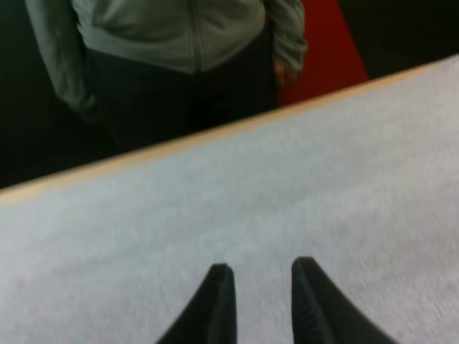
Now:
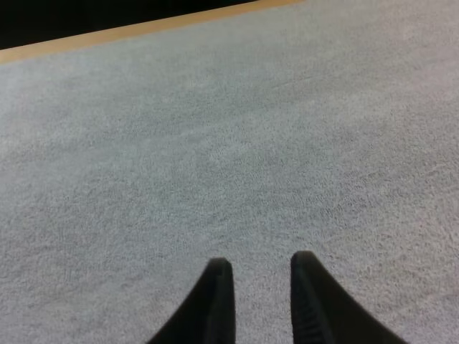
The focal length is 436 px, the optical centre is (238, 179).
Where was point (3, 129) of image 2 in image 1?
[49, 248]
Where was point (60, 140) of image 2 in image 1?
[97, 253]
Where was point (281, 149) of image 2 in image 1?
[286, 244]
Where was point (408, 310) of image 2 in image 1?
out of view
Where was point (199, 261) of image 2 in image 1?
out of view
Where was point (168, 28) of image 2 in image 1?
[184, 148]
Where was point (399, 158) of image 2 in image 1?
[390, 244]
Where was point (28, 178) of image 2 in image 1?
[71, 289]
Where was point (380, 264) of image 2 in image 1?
hidden
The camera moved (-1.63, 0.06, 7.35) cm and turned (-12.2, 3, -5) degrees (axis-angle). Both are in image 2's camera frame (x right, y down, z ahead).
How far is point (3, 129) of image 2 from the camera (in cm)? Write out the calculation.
Same point in image 1: (49, 248)
Lens distortion: small
With the camera's turn undone = (49, 248) rotated by (12.2, -3, 5) degrees = (21, 137)
Disparity in x = 21 - 3 = 18 px
Pixels from centre = 21 - 238 = -217 px
Depth = (focal length * move right - pixels from centre * move ahead) / disparity = (436 * (-1.63) - (-217) * 7.35) / 18 = (-710.68 - (-1594.95)) / 18 = 884.27 / 18 = 49.1 cm
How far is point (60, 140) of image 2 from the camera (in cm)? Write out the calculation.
Same point in image 1: (97, 253)
Lens distortion: small
With the camera's turn undone = (97, 253) rotated by (12.2, -3, 5) degrees = (71, 146)
Disparity in x = 71 - 60 = 11 px
Pixels from centre = 71 - 238 = -167 px
Depth = (focal length * move right - pixels from centre * move ahead) / disparity = (436 * (-1.63) - (-167) * 7.35) / 11 = (-710.68 - (-1227.45)) / 11 = 516.77 / 11 = 47.0 cm
